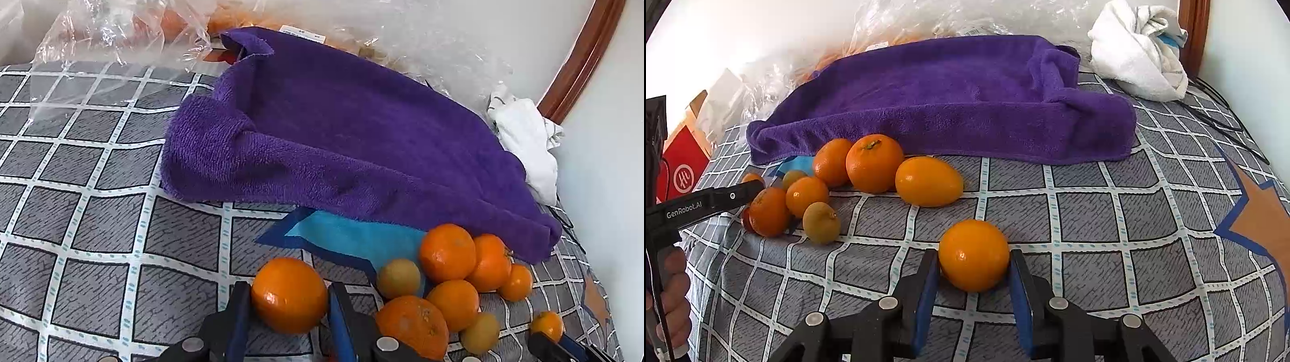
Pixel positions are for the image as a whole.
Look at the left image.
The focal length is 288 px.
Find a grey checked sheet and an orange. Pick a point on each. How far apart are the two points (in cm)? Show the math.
Grey checked sheet: at (58, 247), depth ~ 10.7 cm
Orange: at (289, 294), depth ~ 10.4 cm
Difference across the image ~ 11.3 cm
Depth difference = 10.7 - 10.4 = 0.3 cm
Distance = sqrt(difference across the image**2 + depth difference**2) = sqrt(11.3**2 + 0.3**2) = 11.3 cm
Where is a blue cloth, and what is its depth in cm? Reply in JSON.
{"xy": [350, 236], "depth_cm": 16.8}
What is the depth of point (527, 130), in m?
0.316
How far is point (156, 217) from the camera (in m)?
0.130
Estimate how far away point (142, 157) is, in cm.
15.1
